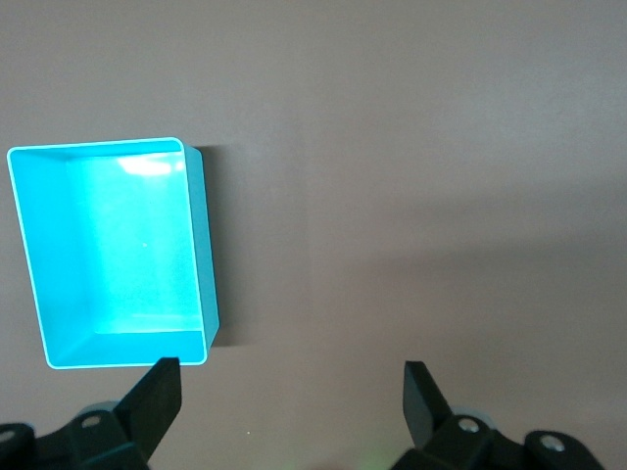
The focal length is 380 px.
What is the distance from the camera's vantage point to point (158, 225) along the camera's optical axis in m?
0.611

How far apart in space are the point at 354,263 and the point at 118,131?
42.5 cm

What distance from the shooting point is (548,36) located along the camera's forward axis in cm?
55.1

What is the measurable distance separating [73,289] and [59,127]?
255 millimetres

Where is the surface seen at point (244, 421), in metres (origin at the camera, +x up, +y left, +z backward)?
(-0.324, 0.128, -0.670)

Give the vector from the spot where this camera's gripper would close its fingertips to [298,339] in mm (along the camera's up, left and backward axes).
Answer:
(-107, 21, -476)

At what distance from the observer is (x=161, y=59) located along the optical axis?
22.30 inches

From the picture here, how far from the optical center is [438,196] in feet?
1.951

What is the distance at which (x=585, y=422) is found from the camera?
2.158 feet

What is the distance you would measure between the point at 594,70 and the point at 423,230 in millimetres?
340

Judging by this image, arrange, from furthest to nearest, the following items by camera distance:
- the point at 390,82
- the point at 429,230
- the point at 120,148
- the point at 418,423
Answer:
1. the point at 429,230
2. the point at 390,82
3. the point at 120,148
4. the point at 418,423

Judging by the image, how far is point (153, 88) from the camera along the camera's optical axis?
57.4cm

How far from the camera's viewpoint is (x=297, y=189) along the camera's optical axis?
23.50 inches

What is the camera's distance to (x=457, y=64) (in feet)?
1.837

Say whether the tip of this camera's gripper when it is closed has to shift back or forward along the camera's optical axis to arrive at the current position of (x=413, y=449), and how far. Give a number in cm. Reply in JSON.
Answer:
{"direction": "back", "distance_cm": 7.5}

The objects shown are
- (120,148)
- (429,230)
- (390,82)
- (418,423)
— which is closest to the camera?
(418,423)

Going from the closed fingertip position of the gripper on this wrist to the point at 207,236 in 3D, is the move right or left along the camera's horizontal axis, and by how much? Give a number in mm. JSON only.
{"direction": "left", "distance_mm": 160}

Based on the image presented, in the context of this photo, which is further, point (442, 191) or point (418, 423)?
point (442, 191)

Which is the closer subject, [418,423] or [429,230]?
[418,423]

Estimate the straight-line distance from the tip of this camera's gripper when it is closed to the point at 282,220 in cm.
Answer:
45.3

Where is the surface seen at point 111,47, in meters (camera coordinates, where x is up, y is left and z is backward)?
(0.288, 0.308, -0.565)

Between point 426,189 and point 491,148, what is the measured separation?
0.115 meters

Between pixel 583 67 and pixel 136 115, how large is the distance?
676 millimetres

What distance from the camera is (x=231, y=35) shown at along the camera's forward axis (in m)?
0.559

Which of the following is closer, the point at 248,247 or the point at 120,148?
the point at 120,148

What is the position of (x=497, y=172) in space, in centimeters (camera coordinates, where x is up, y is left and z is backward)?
(10.3, -28.0, -58.7)

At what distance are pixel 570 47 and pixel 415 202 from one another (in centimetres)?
31.5
